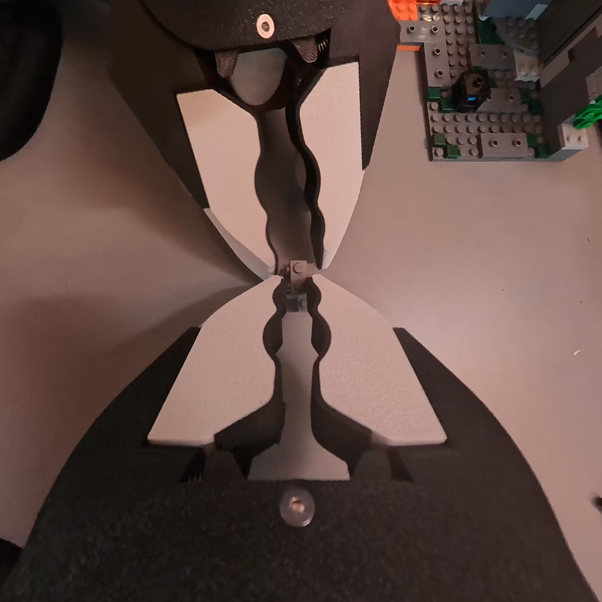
I want to know how far the spot at pixel (33, 588) is from the camera. Use inches. Answer in JSON. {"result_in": 1.7}
At what distance from the camera does the spot at pixel (322, 407) appear? Use inches. Answer in JSON. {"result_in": 2.8}
How far away does the spot at pixel (566, 107) sit from the point where this was shot? Use inches. Answer in JSON. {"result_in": 7.4}
For the spot at pixel (377, 97) and the spot at pixel (182, 17), which is farther from the camera? Answer in JSON. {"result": "spot at pixel (377, 97)"}
The spot at pixel (566, 107) and the spot at pixel (182, 17): distance? Use inches. Answer in JSON. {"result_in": 9.0}
What depth would a depth sensor at the camera report for the spot at pixel (568, 122)? Use inches. Answer in JSON. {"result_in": 7.5}
